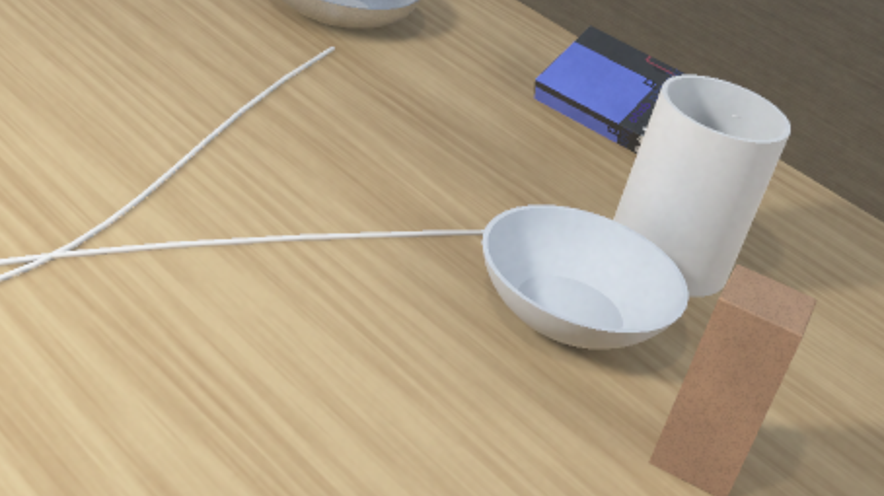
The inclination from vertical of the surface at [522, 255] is 46°.
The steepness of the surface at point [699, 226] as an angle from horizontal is 90°.
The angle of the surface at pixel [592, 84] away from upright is 66°.
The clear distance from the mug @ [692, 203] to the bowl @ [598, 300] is 11mm.
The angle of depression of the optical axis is 32°.
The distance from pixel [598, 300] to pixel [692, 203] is 79mm.
